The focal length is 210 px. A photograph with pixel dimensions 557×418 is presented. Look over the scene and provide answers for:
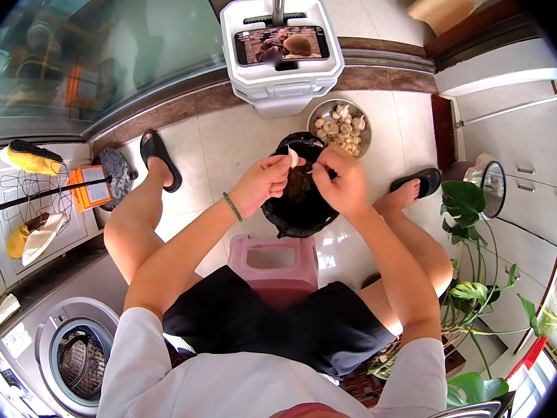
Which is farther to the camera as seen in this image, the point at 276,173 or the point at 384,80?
the point at 384,80

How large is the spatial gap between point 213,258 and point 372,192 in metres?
0.69

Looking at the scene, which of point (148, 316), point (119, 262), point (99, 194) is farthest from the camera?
point (99, 194)

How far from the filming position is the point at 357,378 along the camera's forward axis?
616 millimetres

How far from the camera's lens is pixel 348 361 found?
374mm

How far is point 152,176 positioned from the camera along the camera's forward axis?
0.62 metres

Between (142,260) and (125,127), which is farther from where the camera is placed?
(125,127)

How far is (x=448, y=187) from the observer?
578mm

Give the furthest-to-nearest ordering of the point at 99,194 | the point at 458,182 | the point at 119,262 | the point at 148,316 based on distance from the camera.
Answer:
the point at 99,194 → the point at 458,182 → the point at 119,262 → the point at 148,316

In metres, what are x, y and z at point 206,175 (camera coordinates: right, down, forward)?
(-0.277, -0.132, 0.784)

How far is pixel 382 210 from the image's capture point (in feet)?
2.34

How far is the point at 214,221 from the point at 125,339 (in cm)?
24.3

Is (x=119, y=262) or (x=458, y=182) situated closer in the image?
(x=119, y=262)

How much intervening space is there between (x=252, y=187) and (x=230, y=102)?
54.3 centimetres

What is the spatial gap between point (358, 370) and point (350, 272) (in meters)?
0.47

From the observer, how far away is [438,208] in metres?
0.82

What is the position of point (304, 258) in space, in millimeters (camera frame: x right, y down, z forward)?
(84, 158, 667)

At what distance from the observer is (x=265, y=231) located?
0.83 metres

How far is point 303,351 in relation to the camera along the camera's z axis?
40.5 cm

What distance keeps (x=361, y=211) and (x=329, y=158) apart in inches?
3.84

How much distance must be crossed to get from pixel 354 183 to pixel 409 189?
1.920ft

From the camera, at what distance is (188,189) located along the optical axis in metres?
0.80

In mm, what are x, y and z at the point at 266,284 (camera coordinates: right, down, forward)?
(-31, 205, 558)
